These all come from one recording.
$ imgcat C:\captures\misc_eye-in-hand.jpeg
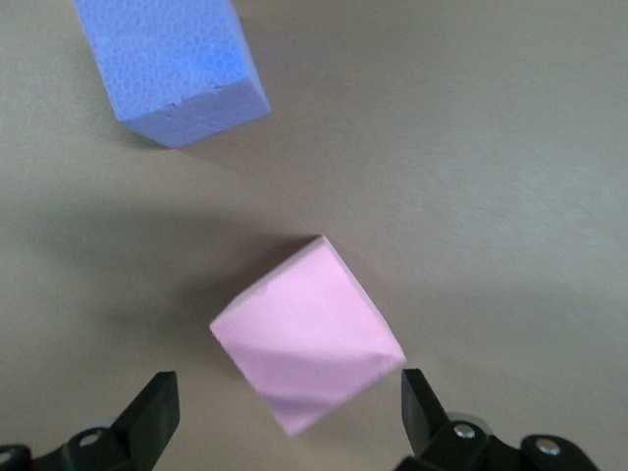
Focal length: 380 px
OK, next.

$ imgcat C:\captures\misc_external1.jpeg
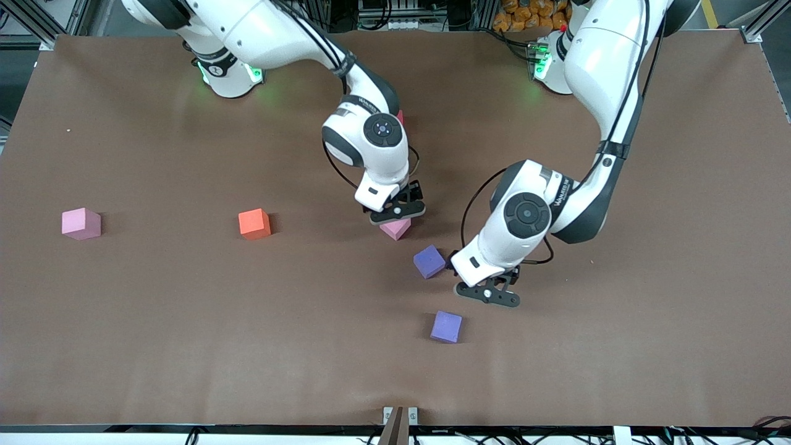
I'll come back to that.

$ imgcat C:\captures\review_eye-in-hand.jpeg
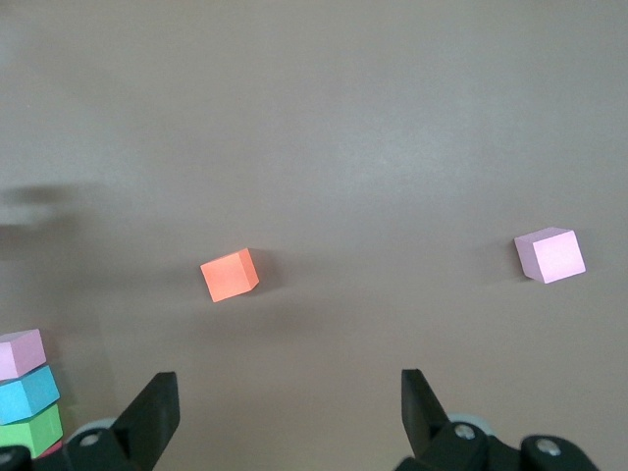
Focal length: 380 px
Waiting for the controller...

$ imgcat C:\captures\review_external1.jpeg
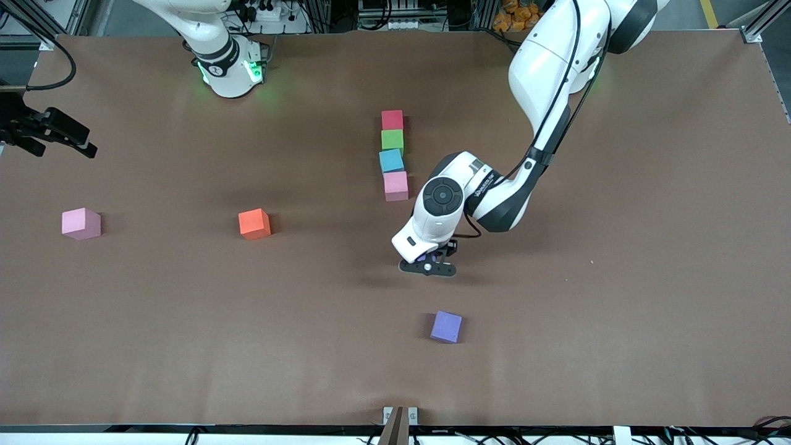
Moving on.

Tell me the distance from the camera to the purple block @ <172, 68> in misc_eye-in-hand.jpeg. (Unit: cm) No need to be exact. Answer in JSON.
{"estimate_cm": 15}
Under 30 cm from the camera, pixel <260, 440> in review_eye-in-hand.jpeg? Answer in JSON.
{"estimate": false}
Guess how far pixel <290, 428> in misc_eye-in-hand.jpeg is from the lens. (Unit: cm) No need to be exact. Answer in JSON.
{"estimate_cm": 16}
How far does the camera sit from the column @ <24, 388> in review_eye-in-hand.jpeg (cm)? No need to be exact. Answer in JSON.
{"estimate_cm": 60}
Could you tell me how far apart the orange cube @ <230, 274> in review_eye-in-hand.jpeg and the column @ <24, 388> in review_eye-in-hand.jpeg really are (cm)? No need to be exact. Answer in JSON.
{"estimate_cm": 39}
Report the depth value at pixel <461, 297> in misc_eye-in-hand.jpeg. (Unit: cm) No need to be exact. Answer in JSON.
{"estimate_cm": 21}
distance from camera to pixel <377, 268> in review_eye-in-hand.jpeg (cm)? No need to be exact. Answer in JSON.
{"estimate_cm": 61}
